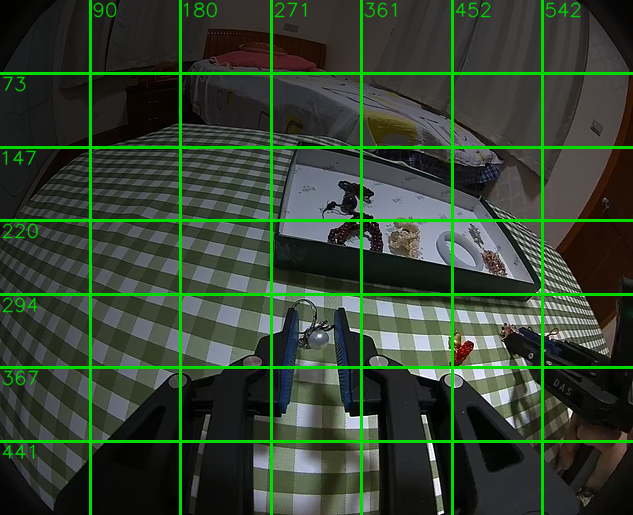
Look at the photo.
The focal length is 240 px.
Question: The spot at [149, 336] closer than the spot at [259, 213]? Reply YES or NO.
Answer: YES

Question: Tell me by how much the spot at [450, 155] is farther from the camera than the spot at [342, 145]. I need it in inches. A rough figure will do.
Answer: 13 in

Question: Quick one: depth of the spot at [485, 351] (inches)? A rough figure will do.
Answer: 7 in

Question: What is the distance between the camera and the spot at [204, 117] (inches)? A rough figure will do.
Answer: 51 in

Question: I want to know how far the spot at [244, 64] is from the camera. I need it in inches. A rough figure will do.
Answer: 55 in

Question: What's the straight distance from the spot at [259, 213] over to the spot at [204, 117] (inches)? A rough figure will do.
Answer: 60 in

